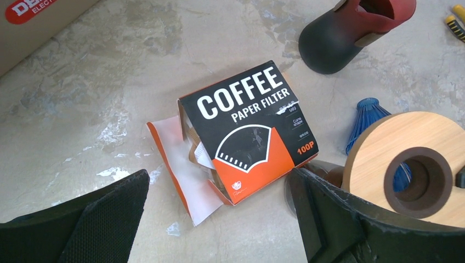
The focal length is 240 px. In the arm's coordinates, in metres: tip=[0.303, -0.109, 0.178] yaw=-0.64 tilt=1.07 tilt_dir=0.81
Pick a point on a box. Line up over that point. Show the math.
Box: pixel (244, 132)
Going straight down, the gripper lands at: (199, 178)
Offset right in the picture ≈ 0.045 m
Offset up in the picture ≈ 0.051 m
Picture right, in the arm's axes = (cos(yaw), sin(yaw)) = (cos(-0.64), sin(-0.64)) = (0.802, -0.597)
Picture up, in the arm's axes = (-sin(yaw), cos(yaw)) = (0.597, 0.802)
Move = offset right · picture right + offset up · picture up = 0.045 · (0.802, -0.597) + 0.051 · (0.597, 0.802) = (0.067, 0.014) m
Target = tip + move = (0.303, -0.109) + (0.067, 0.014) = (0.370, -0.095) m
Distance to move = √(0.067² + 0.014²) = 0.068 m
Lined up already (within 0.02 m)? 0.068 ≥ 0.02, so no
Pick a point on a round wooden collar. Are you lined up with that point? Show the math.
Round wooden collar: pixel (417, 138)
Going straight down, the gripper lands at: (199, 178)
Offset right in the picture ≈ 0.162 m
Offset up in the picture ≈ 0.031 m
Picture right, in the arm's axes = (cos(yaw), sin(yaw)) = (cos(-0.64), sin(-0.64)) = (0.802, -0.597)
Picture up, in the arm's axes = (-sin(yaw), cos(yaw)) = (0.597, 0.802)
Move = offset right · picture right + offset up · picture up = 0.162 · (0.802, -0.597) + 0.031 · (0.597, 0.802) = (0.148, -0.072) m
Target = tip + move = (0.303, -0.109) + (0.148, -0.072) = (0.451, -0.181) m
Distance to move = √(0.148² + (-0.072)²) = 0.165 m
Lined up (within 0.02 m)? 0.165 ≥ 0.02, so no
